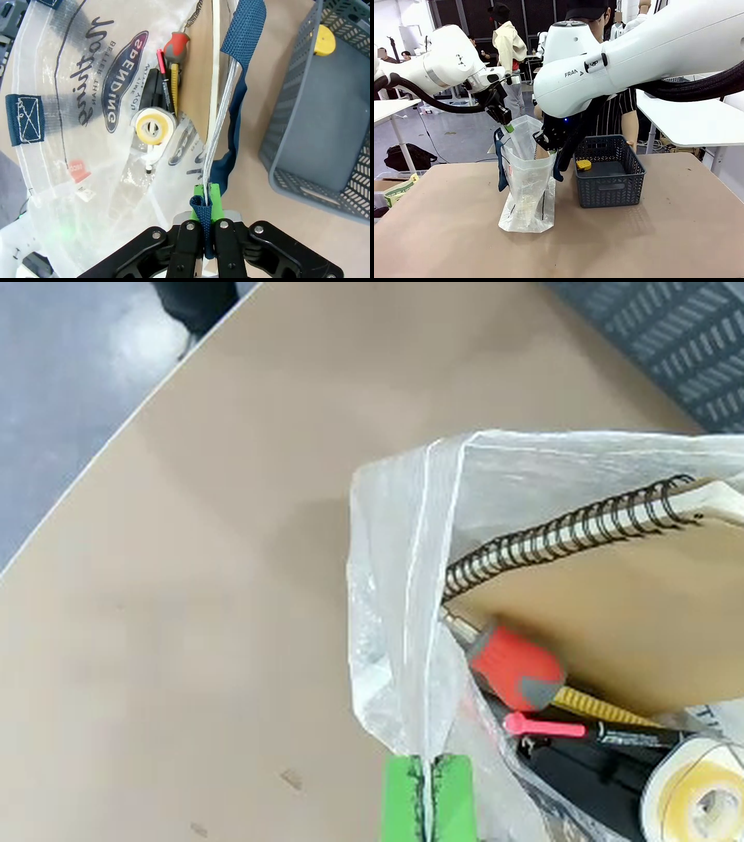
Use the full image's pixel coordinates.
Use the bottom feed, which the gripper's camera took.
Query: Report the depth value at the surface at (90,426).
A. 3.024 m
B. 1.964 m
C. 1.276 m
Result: C.
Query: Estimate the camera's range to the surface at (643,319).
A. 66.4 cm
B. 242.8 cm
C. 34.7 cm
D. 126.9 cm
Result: C.
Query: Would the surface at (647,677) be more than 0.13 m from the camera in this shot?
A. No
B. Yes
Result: B.
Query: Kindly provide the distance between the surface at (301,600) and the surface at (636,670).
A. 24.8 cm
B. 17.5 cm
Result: B.
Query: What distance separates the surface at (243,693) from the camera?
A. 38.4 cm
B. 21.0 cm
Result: A.
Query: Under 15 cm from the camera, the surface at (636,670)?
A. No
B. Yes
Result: A.
